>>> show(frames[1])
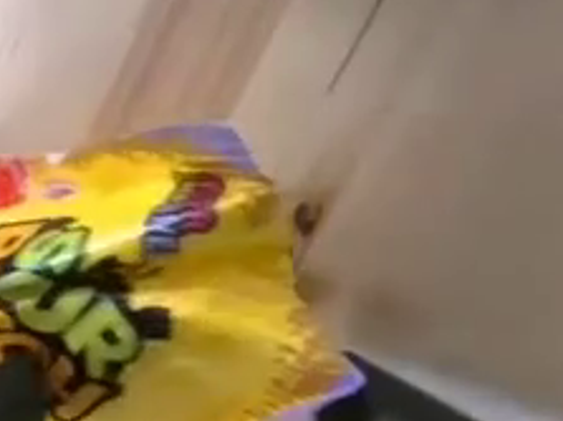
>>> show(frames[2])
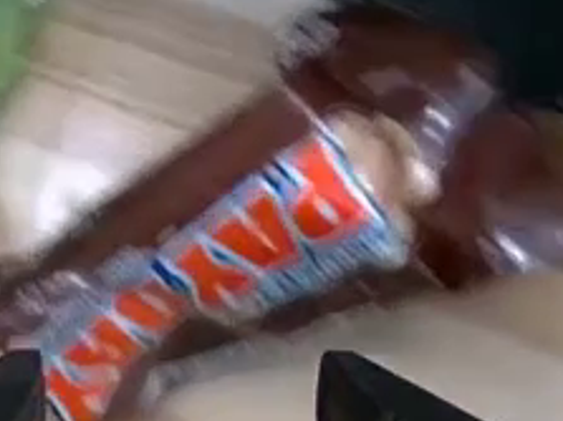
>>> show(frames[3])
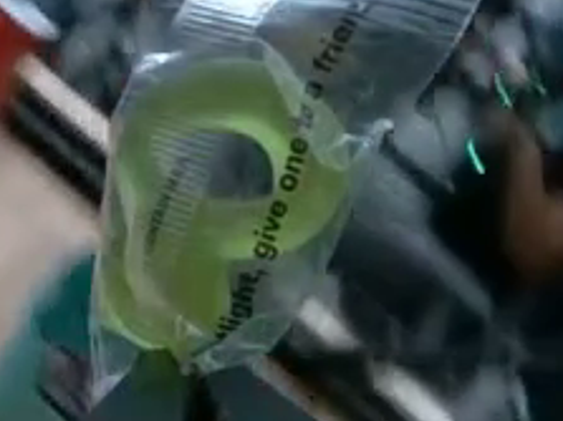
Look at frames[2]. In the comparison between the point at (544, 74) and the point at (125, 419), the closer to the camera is the point at (544, 74).
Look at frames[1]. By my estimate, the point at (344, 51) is 11.8 cm from the camera.
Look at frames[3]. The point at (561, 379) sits 79.1 cm from the camera.
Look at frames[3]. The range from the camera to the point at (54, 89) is 81.3 cm.
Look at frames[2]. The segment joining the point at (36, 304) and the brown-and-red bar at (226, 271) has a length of 3.0 cm.
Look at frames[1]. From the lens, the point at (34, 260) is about 9.8 cm away.
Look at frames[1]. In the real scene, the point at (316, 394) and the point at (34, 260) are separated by 3.8 cm, point to point.
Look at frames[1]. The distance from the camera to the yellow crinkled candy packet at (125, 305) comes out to 10.0 cm.
